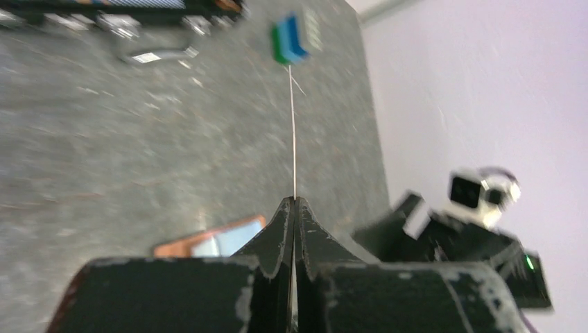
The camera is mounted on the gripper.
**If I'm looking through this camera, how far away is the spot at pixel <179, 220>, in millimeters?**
The spot at pixel <179, 220> sits about 330 mm away.

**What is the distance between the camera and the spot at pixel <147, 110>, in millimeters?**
Roughly 322 mm from the viewpoint.

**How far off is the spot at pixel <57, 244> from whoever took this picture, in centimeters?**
Estimated at 24 cm.

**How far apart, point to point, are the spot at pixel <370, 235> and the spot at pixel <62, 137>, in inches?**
13 in

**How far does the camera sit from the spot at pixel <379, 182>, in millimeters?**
Somewhere near 782 mm.

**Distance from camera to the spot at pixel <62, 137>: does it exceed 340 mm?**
nope

